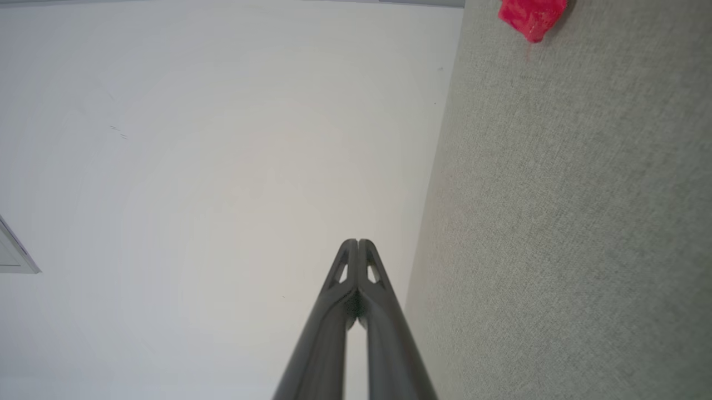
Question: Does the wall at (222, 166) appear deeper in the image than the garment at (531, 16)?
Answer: yes

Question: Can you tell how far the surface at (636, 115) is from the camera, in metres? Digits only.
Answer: 0.116

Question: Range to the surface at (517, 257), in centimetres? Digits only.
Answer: 19.5

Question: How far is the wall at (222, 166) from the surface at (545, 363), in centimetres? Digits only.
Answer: 58.6

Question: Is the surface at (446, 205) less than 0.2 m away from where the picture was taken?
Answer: no

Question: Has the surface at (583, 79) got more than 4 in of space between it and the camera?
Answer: yes

